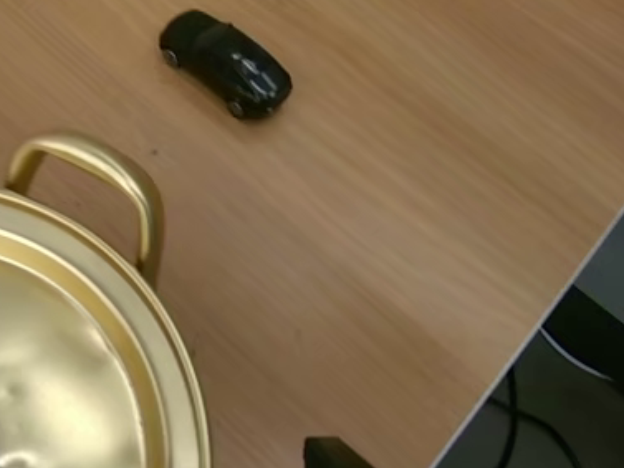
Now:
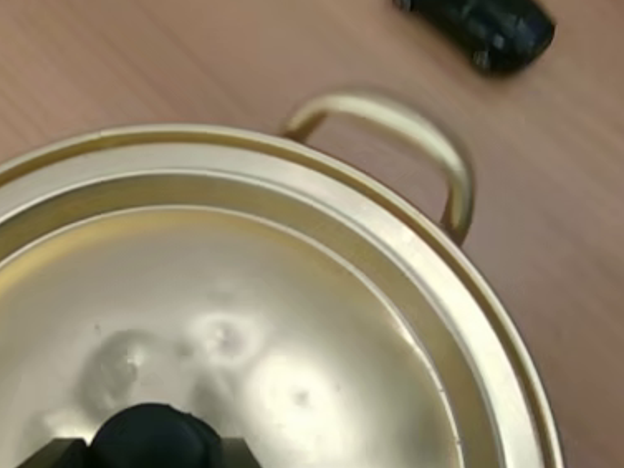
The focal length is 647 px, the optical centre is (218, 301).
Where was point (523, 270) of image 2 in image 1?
[272, 282]
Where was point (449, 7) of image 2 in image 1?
[207, 64]
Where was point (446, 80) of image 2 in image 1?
[209, 124]
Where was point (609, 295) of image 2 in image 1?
[343, 300]
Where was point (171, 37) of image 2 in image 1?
out of view
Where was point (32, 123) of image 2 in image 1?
out of view
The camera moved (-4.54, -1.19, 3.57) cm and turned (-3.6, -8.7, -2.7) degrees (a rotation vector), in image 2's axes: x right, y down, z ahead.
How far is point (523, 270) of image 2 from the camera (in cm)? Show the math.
Match in image 1: (272, 282)
Lens distortion: small
Corrected for the turn = (272, 282) rotated by (3.6, 8.7, 2.7) degrees = (375, 245)
Disparity in x = 375 - 523 = -148 px
Pixels from centre = 375 - 218 = 157 px
Depth = (focal length · move right - pixels from centre · move ahead) / disparity = (647 · (-4.54) - 157 · 3.57) / (-148) = (-2937.38 - 560.49) / (-148) = -3497.87 / (-148) = 23.6 cm
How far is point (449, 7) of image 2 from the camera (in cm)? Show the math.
Match in image 1: (207, 64)
Lens distortion: small
Corrected for the turn = (207, 64) rotated by (3.6, 8.7, 2.7) degrees = (319, 16)
Disparity in x = 319 - 449 = -130 px
Pixels from centre = 319 - 218 = 101 px
Depth = (focal length · move right - pixels from centre · move ahead) / disparity = (647 · (-4.54) - 101 · 3.57) / (-130) = (-2937.38 - 360.57) / (-130) = -3297.95 / (-130) = 25.4 cm
